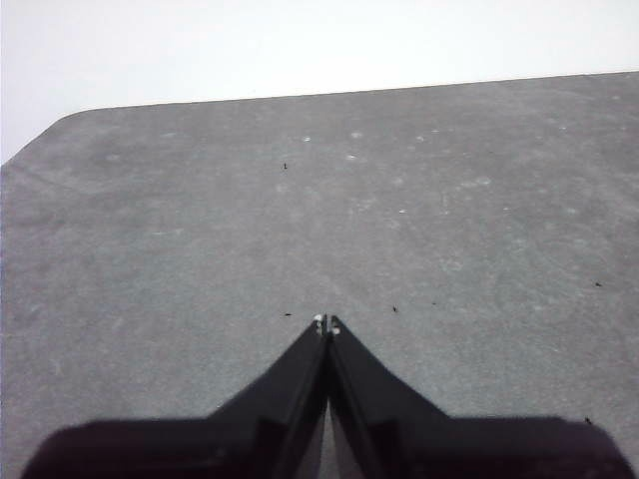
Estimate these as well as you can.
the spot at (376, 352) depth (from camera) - 283mm.
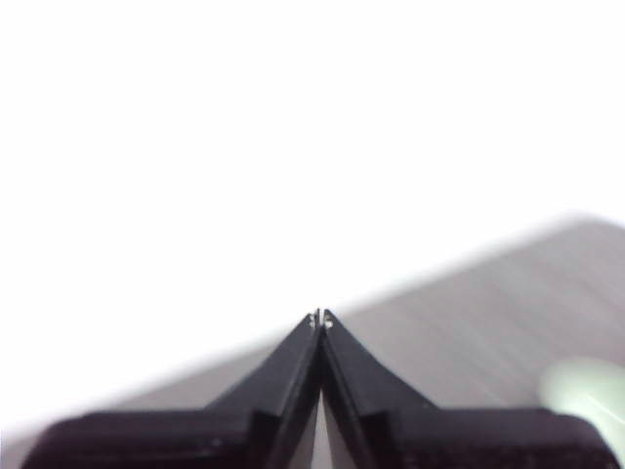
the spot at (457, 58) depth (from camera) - 830mm.
